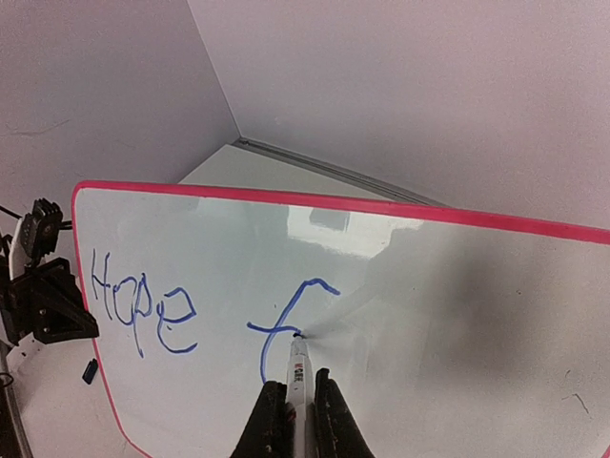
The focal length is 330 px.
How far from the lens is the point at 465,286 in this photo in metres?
0.124

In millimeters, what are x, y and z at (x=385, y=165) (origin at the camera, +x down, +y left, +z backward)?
(-104, -143, -522)

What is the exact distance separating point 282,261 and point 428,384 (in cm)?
9.3

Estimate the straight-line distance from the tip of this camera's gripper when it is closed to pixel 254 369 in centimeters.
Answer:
9.5

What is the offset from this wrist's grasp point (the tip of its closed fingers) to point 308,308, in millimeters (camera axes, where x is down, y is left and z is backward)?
(-13, -3, -63)

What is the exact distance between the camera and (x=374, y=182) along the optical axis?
1.806ft

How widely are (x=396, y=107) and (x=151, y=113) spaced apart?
0.467 metres

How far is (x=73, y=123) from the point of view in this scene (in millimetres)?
478

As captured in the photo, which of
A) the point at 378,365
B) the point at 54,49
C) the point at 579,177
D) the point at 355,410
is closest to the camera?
the point at 355,410

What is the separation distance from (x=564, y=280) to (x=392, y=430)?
0.115 metres

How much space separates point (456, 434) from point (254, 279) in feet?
0.447

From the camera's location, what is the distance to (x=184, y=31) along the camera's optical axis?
21.98 inches

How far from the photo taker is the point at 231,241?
0.168m

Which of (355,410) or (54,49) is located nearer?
(355,410)

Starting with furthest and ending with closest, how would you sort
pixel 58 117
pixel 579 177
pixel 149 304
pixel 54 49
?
pixel 58 117 → pixel 54 49 → pixel 579 177 → pixel 149 304

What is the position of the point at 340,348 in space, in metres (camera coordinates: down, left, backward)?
(0.059, -0.021, -0.153)

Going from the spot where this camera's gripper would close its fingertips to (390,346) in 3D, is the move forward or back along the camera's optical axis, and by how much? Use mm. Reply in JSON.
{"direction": "forward", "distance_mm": 48}

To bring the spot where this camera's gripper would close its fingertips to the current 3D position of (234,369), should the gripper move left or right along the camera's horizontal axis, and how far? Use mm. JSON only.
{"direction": "left", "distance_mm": 41}

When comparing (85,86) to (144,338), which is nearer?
(144,338)

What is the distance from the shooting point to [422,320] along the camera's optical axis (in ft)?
0.439

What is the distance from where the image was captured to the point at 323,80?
1.573 ft

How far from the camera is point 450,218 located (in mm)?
122

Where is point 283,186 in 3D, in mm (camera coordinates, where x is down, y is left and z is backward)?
(-75, 27, -581)

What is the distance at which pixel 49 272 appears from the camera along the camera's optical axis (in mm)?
268

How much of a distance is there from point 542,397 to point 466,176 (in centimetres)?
36.4

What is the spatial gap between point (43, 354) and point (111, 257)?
0.449 m

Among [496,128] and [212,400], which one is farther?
[496,128]
